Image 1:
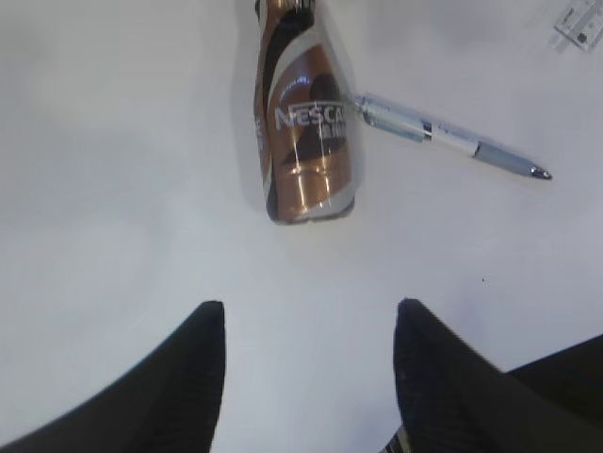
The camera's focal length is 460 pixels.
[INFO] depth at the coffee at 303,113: 27.0 centimeters
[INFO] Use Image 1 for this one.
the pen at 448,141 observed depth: 31.5 centimeters
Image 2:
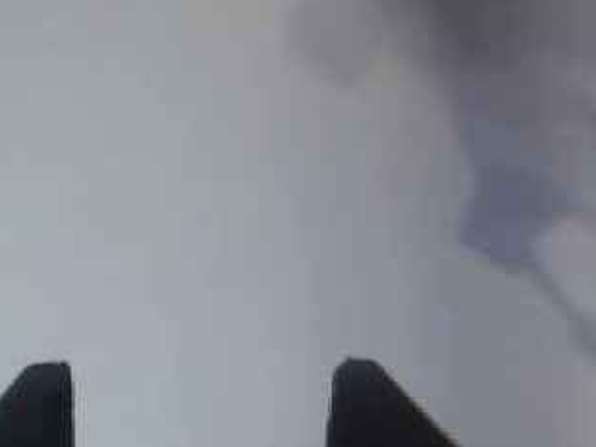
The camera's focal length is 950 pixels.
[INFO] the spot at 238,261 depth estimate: 38.9 centimeters
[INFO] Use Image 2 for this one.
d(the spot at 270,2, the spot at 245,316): 13.1 centimeters
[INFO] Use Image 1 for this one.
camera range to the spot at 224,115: 32.7 centimeters
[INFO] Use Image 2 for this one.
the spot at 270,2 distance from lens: 39.4 centimeters
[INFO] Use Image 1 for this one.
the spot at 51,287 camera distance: 34.6 centimeters
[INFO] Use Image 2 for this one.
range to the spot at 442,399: 39.6 centimeters
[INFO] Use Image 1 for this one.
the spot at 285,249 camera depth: 33.6 centimeters
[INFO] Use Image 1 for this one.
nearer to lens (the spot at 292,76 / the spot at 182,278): the spot at 292,76
